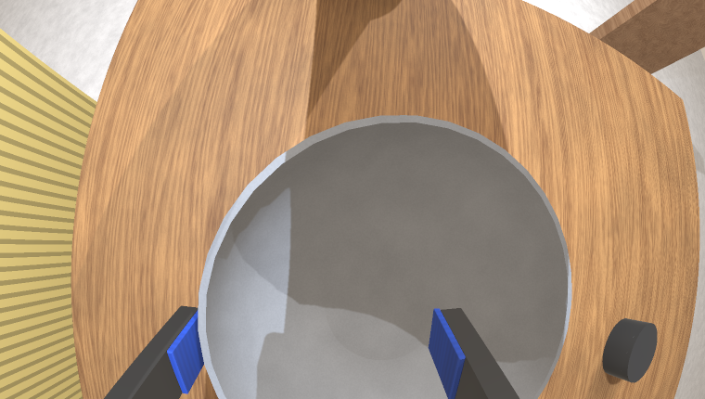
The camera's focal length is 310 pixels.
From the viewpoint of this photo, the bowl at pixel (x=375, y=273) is 0.152 metres away.
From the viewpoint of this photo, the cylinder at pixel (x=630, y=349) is 0.148 metres away.
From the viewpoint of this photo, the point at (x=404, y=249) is 0.155 metres away.
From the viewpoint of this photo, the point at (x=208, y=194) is 0.148 metres away.
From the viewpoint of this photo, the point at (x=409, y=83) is 0.171 metres away.
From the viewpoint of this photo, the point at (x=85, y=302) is 0.129 metres away.
